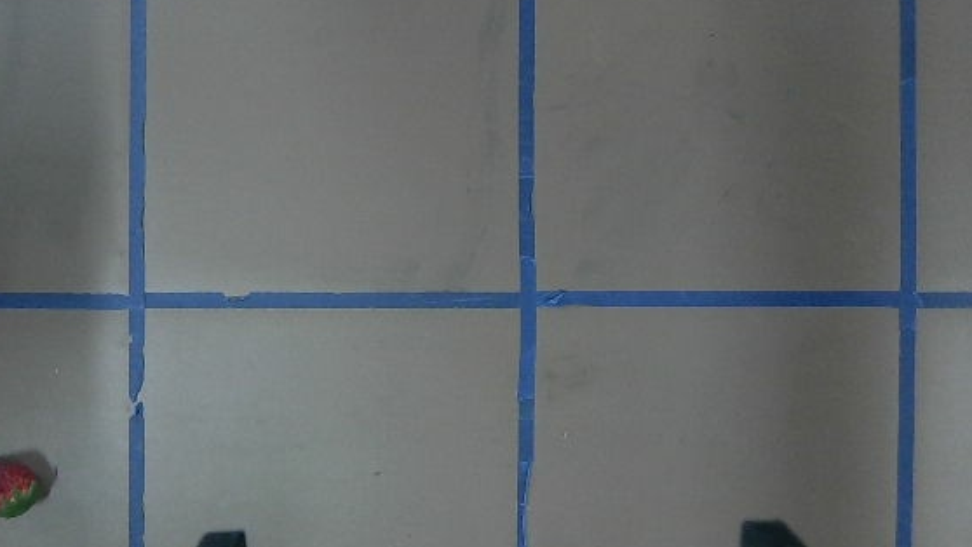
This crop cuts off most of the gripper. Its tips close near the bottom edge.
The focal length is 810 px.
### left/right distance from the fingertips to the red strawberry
left by 26.8 centimeters

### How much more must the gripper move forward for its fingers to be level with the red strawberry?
31.3 centimeters

